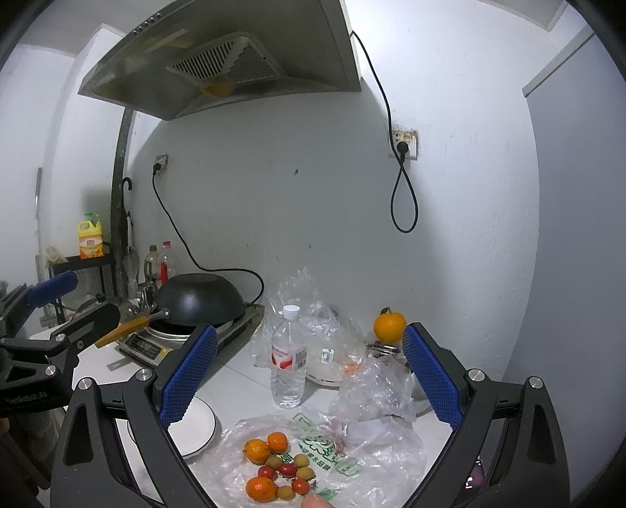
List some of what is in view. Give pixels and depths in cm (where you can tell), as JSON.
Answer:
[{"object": "empty white plate", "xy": [196, 426], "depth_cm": 33.5}, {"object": "bigger orange", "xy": [388, 327], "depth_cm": 61.1}, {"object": "water bottle", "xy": [288, 358]}, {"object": "clear plastic bag", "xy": [352, 457]}]

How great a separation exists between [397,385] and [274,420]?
0.228 metres

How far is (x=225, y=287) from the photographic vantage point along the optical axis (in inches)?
27.68

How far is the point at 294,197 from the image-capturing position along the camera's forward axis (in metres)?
0.762

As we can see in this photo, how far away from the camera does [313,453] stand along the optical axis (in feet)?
1.044

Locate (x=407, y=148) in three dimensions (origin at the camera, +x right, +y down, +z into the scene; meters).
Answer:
(0.292, -0.318, 0.626)

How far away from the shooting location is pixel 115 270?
95.5 centimetres

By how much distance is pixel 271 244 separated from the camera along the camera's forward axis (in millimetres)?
803

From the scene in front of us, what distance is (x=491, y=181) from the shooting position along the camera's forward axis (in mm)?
574

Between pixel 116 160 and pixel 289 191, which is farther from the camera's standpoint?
pixel 116 160

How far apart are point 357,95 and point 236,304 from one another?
0.781 metres

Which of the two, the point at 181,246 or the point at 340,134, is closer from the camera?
the point at 340,134

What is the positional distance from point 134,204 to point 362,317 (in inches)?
47.06

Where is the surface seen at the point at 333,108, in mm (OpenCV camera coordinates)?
(79, -487, 689)

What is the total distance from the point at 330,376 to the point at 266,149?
2.383 feet

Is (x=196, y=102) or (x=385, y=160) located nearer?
(x=385, y=160)

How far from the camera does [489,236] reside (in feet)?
1.964

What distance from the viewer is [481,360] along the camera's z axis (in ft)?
2.085
